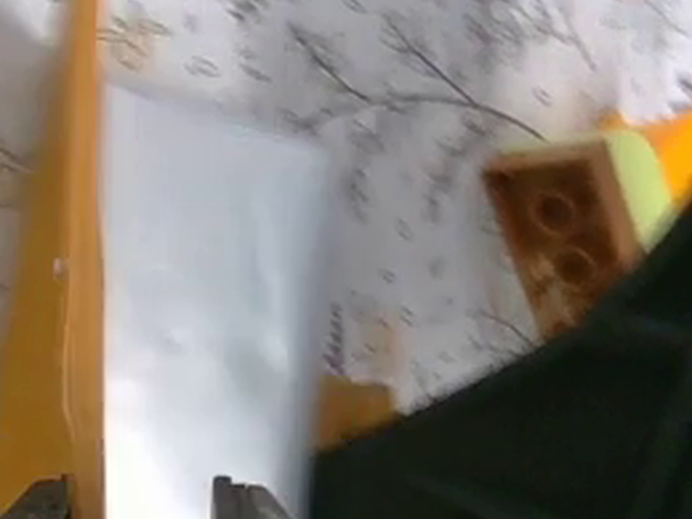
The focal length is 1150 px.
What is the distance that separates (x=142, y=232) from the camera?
213 mm

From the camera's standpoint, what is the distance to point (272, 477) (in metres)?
0.224

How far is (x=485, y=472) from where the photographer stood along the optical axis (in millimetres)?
213

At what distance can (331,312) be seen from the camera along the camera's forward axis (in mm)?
268

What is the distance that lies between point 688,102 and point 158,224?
0.233m

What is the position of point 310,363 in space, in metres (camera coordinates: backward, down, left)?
(-0.238, 0.022, 0.008)

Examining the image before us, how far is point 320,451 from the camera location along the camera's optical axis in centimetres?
23.2

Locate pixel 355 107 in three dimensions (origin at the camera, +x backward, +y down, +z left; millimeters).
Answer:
(-278, -35, -1)

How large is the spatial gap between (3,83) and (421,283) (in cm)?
12.3

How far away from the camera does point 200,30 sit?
24.3 cm

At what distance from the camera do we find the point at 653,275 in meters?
0.200

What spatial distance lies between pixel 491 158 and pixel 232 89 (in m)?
0.090

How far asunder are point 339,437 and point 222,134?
68 millimetres

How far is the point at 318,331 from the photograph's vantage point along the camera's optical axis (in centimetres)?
24.3

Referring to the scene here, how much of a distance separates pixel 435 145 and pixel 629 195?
5.0 centimetres

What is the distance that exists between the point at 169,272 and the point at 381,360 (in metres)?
0.080

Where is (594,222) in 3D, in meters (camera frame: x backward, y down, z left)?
(-0.305, -0.009, -0.061)

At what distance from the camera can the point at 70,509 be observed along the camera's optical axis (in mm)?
125
